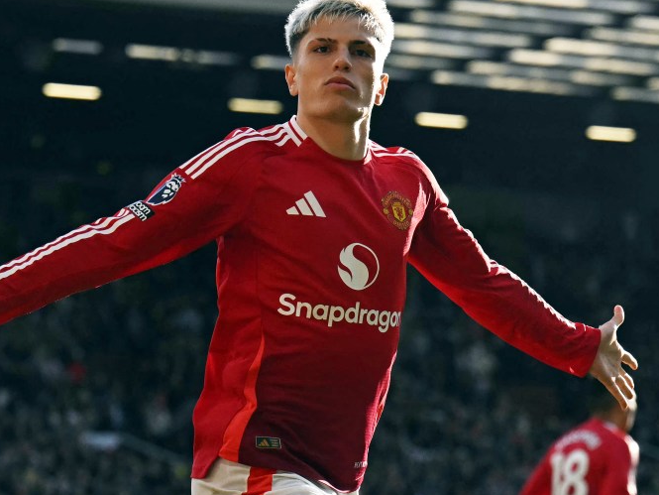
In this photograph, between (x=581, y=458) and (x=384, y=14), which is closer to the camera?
(x=384, y=14)

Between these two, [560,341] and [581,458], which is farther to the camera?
[581,458]

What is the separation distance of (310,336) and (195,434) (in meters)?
0.57

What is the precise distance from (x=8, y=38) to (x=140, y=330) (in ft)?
24.5

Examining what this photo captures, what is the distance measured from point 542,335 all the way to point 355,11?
1.43 meters

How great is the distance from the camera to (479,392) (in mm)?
57502

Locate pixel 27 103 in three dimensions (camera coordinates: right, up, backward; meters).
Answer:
(-5.46, 2.59, -55.85)

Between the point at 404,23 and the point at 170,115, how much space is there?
860 cm

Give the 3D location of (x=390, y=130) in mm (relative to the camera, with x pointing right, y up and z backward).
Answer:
(1189, 2263, -59960)

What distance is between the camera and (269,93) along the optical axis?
57.2 metres

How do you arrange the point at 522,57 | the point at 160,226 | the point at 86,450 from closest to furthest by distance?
the point at 160,226 → the point at 86,450 → the point at 522,57

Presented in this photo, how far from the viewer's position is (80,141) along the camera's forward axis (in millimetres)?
58264

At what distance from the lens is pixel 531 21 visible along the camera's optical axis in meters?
49.3

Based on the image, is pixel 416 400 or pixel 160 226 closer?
pixel 160 226

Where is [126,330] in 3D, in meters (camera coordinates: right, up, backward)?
(-3.63, -1.49, -55.30)

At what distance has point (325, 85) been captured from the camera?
8853 mm

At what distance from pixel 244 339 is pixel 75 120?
49.0 m

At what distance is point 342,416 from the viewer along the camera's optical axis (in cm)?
878

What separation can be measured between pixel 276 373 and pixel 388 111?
164 ft

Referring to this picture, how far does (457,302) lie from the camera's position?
10.2 meters

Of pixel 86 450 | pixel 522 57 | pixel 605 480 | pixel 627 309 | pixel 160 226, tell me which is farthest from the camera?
pixel 627 309

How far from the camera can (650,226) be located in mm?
68341

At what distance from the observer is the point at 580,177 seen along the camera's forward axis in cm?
6476
